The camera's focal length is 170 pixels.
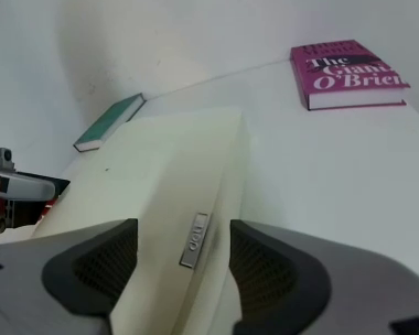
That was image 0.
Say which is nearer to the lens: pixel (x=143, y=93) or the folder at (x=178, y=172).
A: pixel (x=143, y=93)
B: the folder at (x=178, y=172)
B

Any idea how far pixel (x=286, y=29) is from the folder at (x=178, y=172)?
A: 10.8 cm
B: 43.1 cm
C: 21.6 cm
B

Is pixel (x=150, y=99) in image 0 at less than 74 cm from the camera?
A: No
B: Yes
B

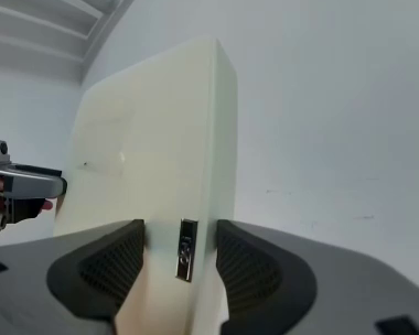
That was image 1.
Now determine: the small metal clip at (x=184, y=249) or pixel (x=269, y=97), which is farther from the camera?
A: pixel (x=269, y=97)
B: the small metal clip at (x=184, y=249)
A

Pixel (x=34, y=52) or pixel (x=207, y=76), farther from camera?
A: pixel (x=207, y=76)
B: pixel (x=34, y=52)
B

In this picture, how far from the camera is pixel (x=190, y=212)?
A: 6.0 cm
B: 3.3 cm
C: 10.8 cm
C

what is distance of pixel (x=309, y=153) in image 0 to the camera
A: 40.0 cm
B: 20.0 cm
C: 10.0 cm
B

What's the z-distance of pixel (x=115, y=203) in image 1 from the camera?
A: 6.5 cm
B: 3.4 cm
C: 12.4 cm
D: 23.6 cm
C

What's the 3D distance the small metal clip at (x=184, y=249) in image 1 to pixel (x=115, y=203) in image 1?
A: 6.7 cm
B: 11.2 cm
A

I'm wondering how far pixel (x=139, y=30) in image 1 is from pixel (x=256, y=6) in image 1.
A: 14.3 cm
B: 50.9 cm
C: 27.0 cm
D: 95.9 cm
B

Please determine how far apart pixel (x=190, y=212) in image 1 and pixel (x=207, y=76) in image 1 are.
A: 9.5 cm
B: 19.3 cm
A

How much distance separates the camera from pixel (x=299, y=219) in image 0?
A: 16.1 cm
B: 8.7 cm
A

